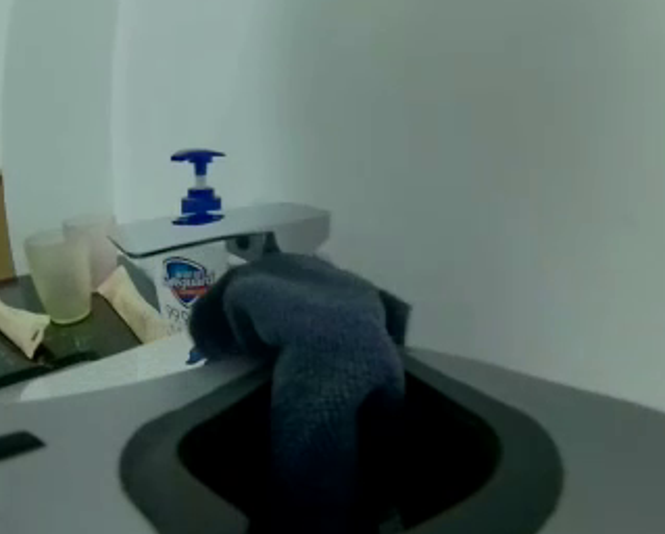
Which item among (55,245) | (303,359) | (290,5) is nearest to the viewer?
(303,359)

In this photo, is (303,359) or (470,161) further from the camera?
(470,161)

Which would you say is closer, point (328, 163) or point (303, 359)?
point (303, 359)

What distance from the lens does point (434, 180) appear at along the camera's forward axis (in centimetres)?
16.7

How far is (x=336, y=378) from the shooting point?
8.0 cm

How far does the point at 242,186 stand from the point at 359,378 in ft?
0.787

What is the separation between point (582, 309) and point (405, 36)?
0.180 meters

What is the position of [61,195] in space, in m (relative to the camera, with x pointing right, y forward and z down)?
(-0.487, 0.456, -0.103)

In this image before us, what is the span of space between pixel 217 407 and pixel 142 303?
1.076 feet

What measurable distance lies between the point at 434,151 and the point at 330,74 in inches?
3.67

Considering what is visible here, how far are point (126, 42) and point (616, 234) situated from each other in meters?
0.665

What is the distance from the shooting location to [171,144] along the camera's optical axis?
13.64 inches

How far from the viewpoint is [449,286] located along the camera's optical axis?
0.599ft

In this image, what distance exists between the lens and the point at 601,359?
0.138 meters

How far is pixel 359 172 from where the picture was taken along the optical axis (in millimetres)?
196

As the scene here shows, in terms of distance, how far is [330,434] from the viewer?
3.08 inches

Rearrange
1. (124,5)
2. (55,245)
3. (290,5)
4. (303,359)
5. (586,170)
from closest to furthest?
(303,359), (586,170), (290,5), (55,245), (124,5)

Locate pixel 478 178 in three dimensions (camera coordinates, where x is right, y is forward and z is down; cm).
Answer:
(7.7, 15.2, -4.4)

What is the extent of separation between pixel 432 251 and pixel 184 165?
0.300 m

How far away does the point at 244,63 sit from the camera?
23.6 cm

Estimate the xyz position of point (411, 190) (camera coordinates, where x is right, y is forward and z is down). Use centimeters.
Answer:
(4.7, 17.8, -4.4)

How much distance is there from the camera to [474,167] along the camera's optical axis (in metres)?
0.151

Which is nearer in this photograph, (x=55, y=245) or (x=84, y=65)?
(x=55, y=245)
